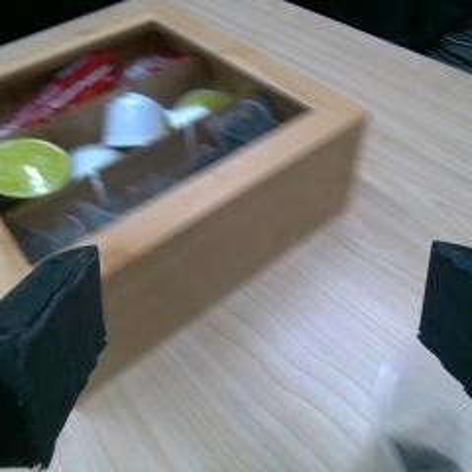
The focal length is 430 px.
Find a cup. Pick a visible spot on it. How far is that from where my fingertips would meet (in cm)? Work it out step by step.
Where the fingertips would meet: pixel (261, 260), depth ≈ 11.2 cm
Cup: pixel (134, 113), depth ≈ 29.0 cm
Ahead = object depth - fingertip depth = 29.0 - 11.2 = 17.8 cm
Right of the fingertips ≈ -7.2 cm
Down from the fingertips ≈ -9.0 cm
Total distance = √(ahead² + right² + down²) = √(17.8² + (-7.2)² + (-9.0)²) = 21.2 cm
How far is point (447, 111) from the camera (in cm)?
39.5
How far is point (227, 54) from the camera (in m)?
0.327
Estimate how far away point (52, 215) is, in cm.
24.4
